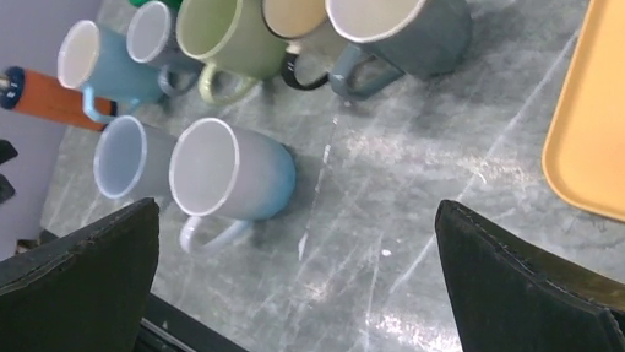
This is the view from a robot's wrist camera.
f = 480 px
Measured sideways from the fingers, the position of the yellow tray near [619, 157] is 20.8cm right.
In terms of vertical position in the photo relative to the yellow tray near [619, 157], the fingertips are further down.
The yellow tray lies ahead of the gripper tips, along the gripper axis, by 12.2cm.
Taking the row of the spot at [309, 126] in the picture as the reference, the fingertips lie below it.
